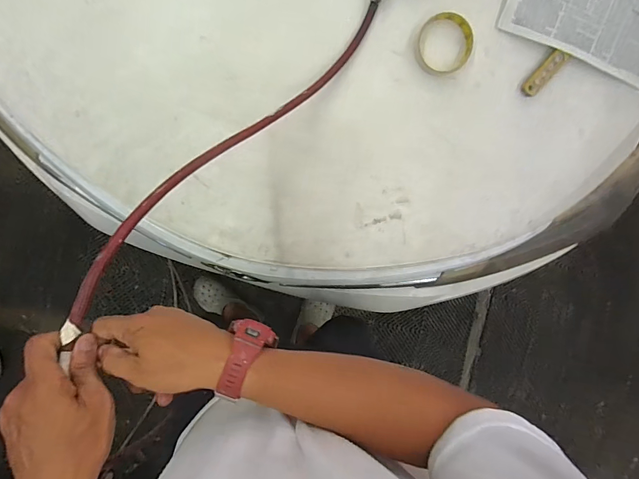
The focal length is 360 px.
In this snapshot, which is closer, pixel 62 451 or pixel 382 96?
pixel 62 451

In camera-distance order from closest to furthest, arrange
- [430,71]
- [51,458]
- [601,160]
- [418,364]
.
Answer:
[51,458] < [430,71] < [601,160] < [418,364]

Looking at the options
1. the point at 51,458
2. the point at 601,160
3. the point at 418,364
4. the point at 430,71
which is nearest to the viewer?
the point at 51,458

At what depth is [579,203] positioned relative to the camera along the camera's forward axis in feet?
2.199

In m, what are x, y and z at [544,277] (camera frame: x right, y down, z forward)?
(0.893, 0.148, 1.422)

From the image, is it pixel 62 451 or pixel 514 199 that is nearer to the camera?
pixel 62 451

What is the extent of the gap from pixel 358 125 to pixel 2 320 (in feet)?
5.066

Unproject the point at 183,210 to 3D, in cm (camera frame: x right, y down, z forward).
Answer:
(-24.0, -5.2, 65.2)

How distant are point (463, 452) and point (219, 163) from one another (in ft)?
1.709

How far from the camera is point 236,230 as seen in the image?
0.659 meters

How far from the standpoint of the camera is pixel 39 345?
0.340 meters

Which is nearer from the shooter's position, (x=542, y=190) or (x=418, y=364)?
(x=542, y=190)

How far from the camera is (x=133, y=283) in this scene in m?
1.362

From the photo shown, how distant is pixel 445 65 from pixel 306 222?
0.330m

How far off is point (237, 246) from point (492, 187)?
1.519 ft

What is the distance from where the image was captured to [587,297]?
1.412m

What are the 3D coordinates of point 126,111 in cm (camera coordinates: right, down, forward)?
(-31.6, -21.1, 60.5)

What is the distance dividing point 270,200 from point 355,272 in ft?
0.703

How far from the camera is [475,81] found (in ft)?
1.846

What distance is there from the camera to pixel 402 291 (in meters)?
0.792

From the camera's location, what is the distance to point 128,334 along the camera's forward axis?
35.7cm

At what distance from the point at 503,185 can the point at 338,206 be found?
28.6 cm

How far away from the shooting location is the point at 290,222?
2.111ft
